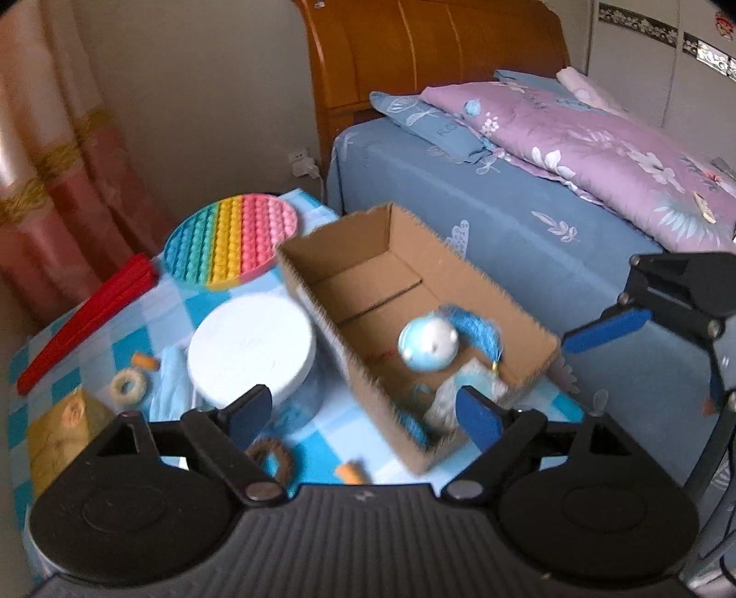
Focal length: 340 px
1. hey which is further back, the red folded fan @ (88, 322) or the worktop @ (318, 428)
The red folded fan.
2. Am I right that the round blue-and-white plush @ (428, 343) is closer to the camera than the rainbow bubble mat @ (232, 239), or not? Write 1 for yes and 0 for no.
1
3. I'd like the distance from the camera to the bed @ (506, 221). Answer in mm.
644 mm.
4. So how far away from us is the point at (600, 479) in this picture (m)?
0.051 m.
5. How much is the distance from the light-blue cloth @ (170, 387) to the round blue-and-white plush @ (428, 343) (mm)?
224 mm.
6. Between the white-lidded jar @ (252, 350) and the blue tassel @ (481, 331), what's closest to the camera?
The white-lidded jar.
